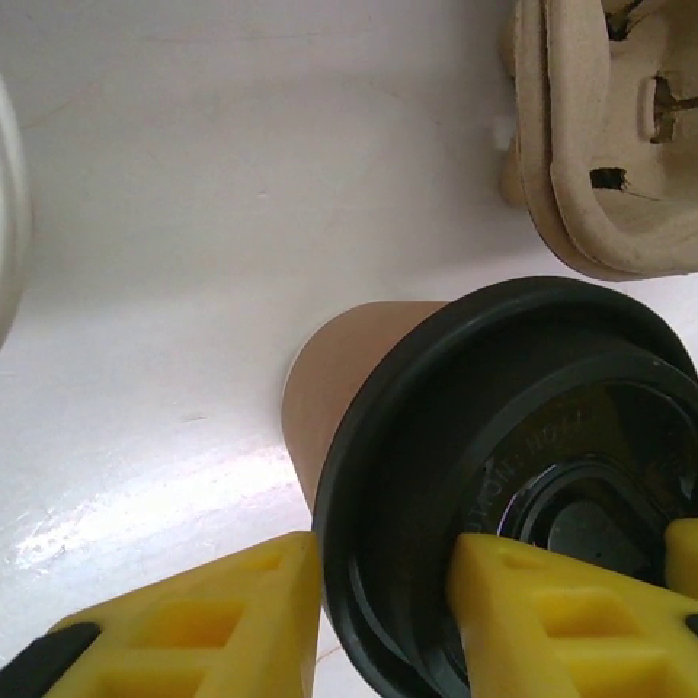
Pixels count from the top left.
Which vertical edge of the picture, right or left, is furthest from the black lid?

left

From the camera's view, a person staring at the pulp cup carrier hears 'look at the black lid'. Which way do they turn, right or left?

left

If the gripper always grabs whichever remaining object is closest to the camera, would it grab the black lid later than the pulp cup carrier?

no

Were the pulp cup carrier exchanged with an item placed at the very middle of the picture, in which direction, right or left, would the item be carried?

right

